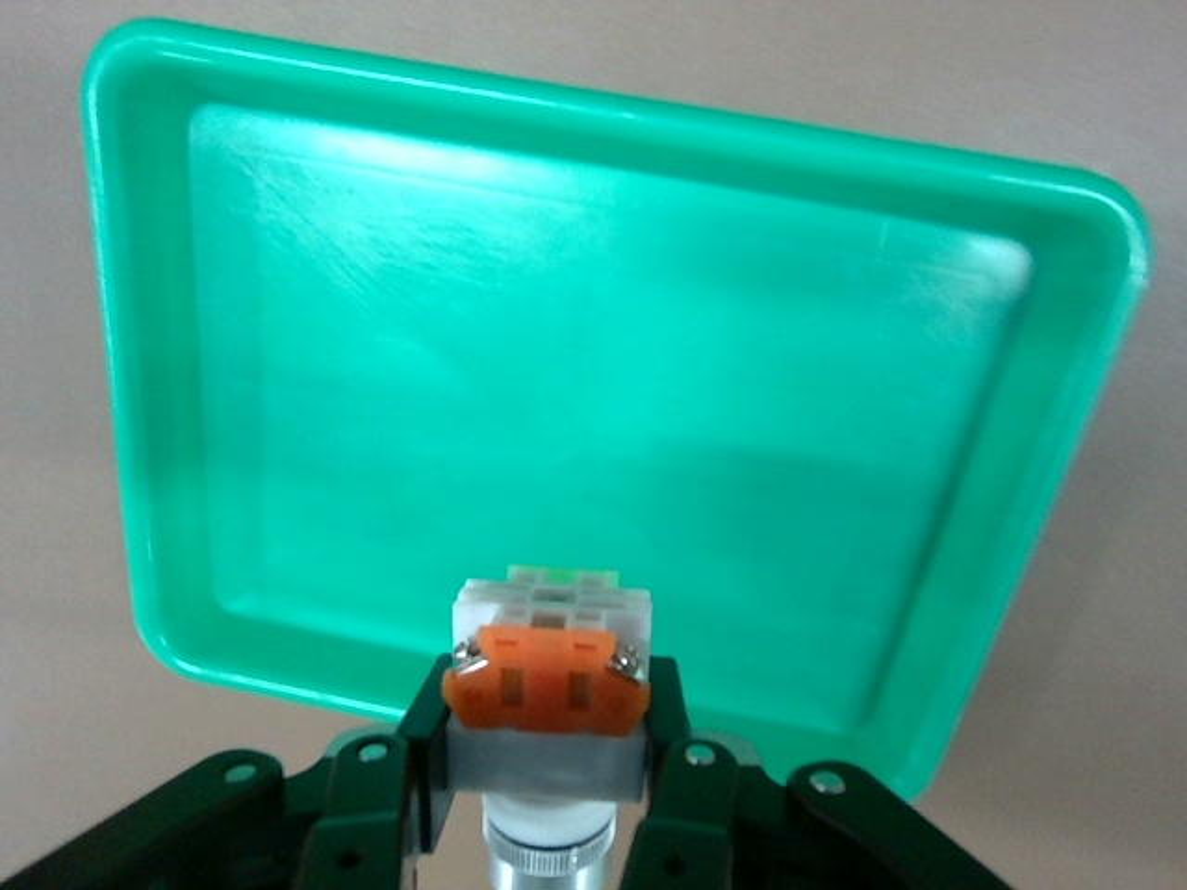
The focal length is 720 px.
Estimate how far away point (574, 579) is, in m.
0.153
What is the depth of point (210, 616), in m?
0.317
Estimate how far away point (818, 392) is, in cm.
26.1
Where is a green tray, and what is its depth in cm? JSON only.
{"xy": [451, 325], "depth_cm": 26.4}
